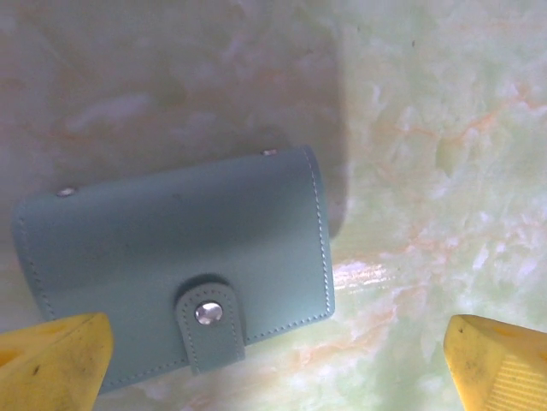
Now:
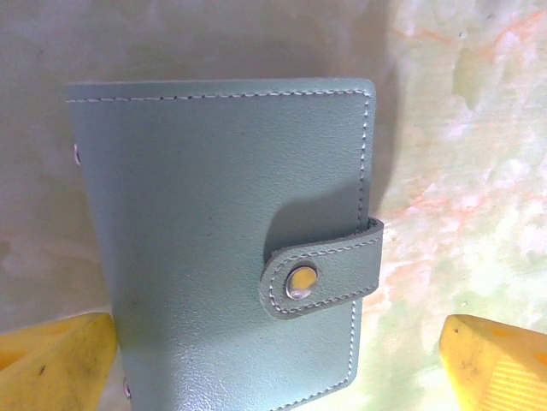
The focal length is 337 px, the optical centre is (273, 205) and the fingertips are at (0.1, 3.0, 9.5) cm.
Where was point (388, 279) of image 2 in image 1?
[395, 299]
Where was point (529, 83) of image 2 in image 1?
[488, 160]
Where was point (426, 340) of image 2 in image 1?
[426, 350]
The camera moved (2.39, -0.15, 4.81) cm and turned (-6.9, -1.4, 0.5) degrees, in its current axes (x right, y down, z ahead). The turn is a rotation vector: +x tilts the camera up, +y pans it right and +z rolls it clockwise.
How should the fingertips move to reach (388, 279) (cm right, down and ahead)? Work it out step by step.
Match in image 1: (395, 299)
Lens distortion: small
With the camera's turn undone = (395, 299) rotated by (6.9, 1.4, -0.5) degrees = (402, 256)
Parallax in y = 256 - 279 = -23 px
Pixels from centre = 256 - 205 = 51 px
Depth = (focal length · move down - pixels from centre · move ahead) / parallax = (337 · (-0.15) - 51 · 4.81) / (-23) = (-50.55 - 245.31) / (-23) = -295.86 / (-23) = 12.9 cm
Right of the camera = (x - centre x) · depth / focal length = (388 - 273) · 12.9 / 337 = 4.4 cm
Down from the camera = (y - centre y) · depth / focal length = (279 - 205) · 12.9 / 337 = 2.8 cm
Offset = (right, down, depth) - fingertips = (4.4, 2.8, 12.9) - (0.1, 3.0, 9.5) = (4.3, -0.2, 3.4) cm
If I closed now, would that point be between the fingertips? no
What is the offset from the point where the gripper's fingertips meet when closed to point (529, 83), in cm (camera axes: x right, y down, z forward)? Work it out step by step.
Match in image 1: (488, 160)
Lens distortion: small
With the camera's turn undone = (488, 160) rotated by (6.9, 1.4, -0.5) degrees = (505, 115)
Parallax in y = 115 - 83 = 32 px
Pixels from centre = 115 - 205 = -90 px
Depth = (focal length · move down - pixels from centre · move ahead) / parallax = (337 · (-0.15) - (-90) · 4.81) / 32 = (-50.55 - (-432.9)) / 32 = 382.35 / 32 = 11.9 cm
Right of the camera ≈ 9.2 cm
Down from the camera ≈ -4.4 cm
Offset = (right, down, depth) - fingertips = (9.2, -4.4, 11.9) - (0.1, 3.0, 9.5) = (9.1, -7.4, 2.4) cm
If I closed now, would that point be between the fingertips? no
